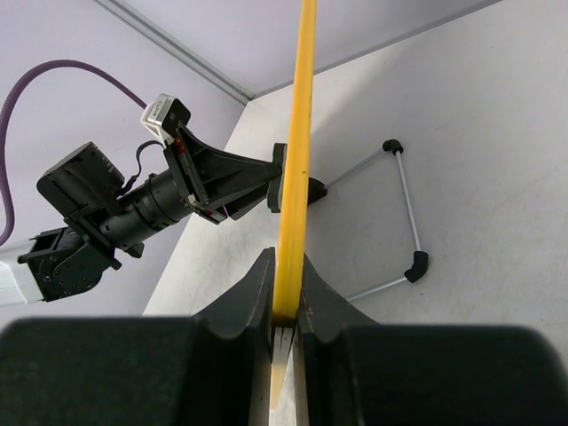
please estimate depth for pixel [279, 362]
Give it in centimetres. It's roughly 11.7 centimetres from the lens.
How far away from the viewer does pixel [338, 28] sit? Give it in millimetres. The depth is 509 millimetres.
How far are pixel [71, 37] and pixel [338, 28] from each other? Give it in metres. Roughly 0.546 metres.
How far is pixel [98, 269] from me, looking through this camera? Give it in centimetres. The camera is 37.8 centimetres from pixel [98, 269].
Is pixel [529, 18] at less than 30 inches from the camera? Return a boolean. true
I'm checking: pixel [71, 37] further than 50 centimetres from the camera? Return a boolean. true
